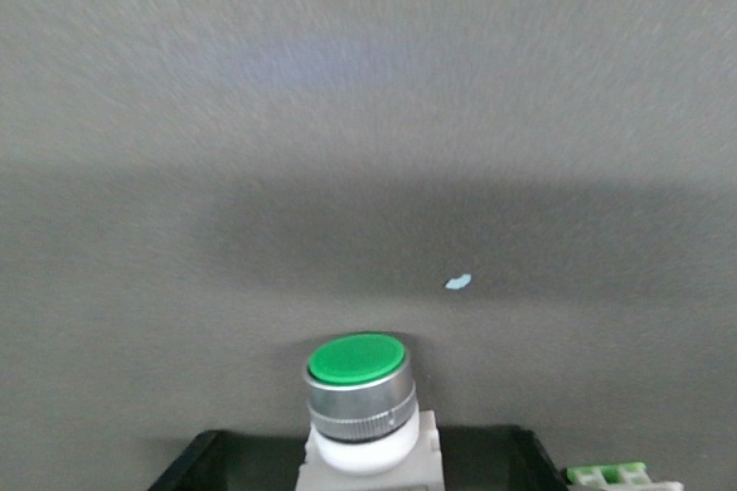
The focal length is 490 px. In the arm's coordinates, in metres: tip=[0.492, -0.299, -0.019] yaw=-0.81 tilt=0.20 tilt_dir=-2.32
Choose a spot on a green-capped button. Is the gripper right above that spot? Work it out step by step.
Green-capped button: pixel (360, 445)
Where the gripper would land: (368, 464)
Offset right in the picture: about 0.002 m
Offset up in the picture: about 0.037 m
Picture right, in the arm's axes = (cos(yaw), sin(yaw)) = (cos(-0.81), sin(-0.81)) = (0.689, -0.724)
Picture up, in the arm's axes = (-sin(yaw), cos(yaw)) = (0.724, 0.689)
Move = offset right * picture right + offset up * picture up = 0.002 * (0.689, -0.724) + 0.037 * (0.724, 0.689) = (0.028, 0.024) m
Target = tip + move = (0.492, -0.299) + (0.028, 0.024) = (0.520, -0.275) m
Distance to move = sqrt(0.028^2 + 0.024^2) = 0.037 m
Lined up (within 0.02 m)? 0.037 >= 0.02, so no
